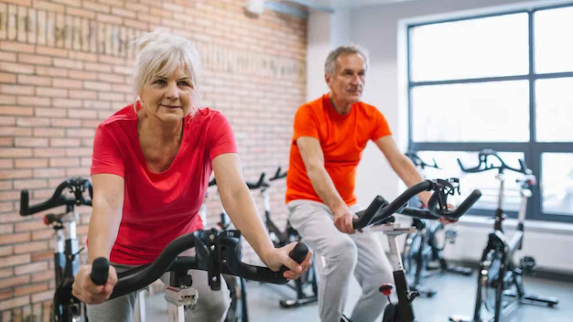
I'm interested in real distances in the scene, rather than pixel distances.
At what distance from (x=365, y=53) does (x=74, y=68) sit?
2.36 m

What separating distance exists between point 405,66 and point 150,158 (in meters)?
5.13

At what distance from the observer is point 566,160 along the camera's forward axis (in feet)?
17.8

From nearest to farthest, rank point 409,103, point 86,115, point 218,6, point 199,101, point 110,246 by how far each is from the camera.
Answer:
point 110,246 → point 199,101 → point 86,115 → point 218,6 → point 409,103

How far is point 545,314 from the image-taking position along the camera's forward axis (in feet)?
13.5

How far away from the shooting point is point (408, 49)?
6492 millimetres

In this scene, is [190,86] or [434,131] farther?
[434,131]

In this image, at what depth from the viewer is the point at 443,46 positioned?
6238 millimetres

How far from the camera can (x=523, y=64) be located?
5.67 meters

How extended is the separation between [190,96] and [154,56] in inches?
6.6

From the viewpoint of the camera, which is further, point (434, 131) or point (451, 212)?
point (434, 131)

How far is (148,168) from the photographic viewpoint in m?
1.82

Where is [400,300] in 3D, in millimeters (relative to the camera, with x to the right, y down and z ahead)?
(445, 548, 2078)

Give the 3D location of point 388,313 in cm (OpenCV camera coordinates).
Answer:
(41, 61, 211)

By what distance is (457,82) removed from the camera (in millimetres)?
6094

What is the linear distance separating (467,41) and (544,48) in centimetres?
84

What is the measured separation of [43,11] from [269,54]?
2.68 meters

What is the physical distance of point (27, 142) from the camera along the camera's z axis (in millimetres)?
3797

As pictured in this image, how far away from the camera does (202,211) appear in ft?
12.7

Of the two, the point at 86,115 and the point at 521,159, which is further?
the point at 521,159

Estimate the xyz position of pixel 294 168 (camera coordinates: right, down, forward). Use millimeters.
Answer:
(43, 42, 2855)

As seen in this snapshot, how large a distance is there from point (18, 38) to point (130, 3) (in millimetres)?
1067

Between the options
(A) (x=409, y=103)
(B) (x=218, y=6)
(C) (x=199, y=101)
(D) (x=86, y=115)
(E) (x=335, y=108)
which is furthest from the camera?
(A) (x=409, y=103)
